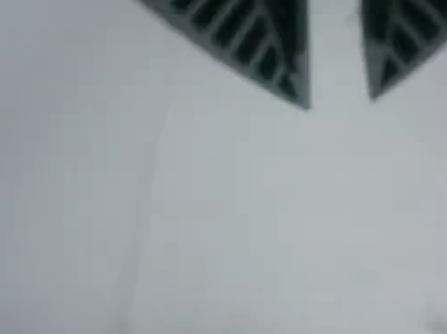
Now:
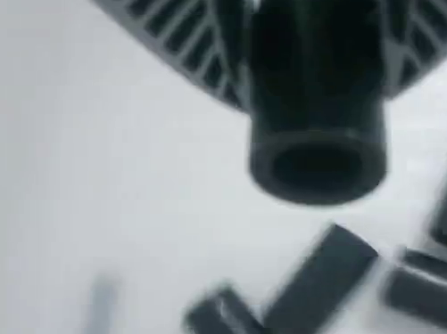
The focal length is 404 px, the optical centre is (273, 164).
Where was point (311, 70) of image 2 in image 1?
moved
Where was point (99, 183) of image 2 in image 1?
out of view
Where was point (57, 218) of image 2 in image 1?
out of view
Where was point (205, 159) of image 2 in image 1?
out of view
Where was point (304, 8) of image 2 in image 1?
moved
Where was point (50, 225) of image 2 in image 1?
out of view
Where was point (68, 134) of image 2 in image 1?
out of view
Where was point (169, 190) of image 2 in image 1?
out of view
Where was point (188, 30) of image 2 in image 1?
on the gripper
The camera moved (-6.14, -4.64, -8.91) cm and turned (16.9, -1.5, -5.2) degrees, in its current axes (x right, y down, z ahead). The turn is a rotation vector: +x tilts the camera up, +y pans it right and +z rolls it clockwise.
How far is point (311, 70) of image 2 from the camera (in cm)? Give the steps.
Same point in image 1: it moved, so can't triangulate
Depth ≈ 10.3 cm
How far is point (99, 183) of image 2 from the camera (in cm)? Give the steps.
Same point in image 1: out of view, so can't triangulate
Depth ≈ 26.9 cm
